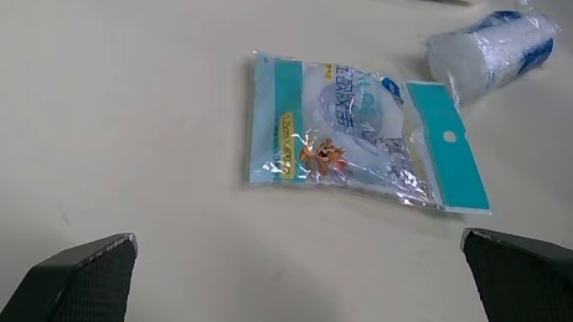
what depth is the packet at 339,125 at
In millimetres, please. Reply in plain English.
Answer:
The camera depth at the packet at 339,125 is 189 mm.
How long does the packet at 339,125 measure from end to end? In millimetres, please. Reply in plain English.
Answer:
From one end to the other, the packet at 339,125 is roughly 91 mm.
